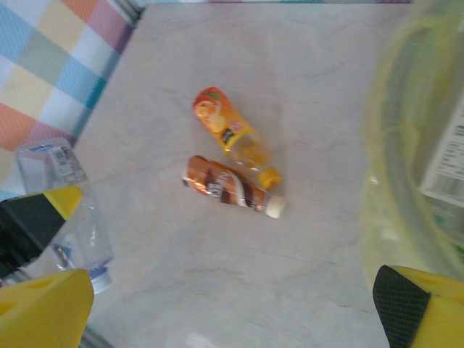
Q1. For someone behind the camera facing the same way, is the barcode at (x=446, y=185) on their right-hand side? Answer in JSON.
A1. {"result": "yes"}

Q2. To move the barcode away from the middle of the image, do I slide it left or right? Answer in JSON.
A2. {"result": "right"}

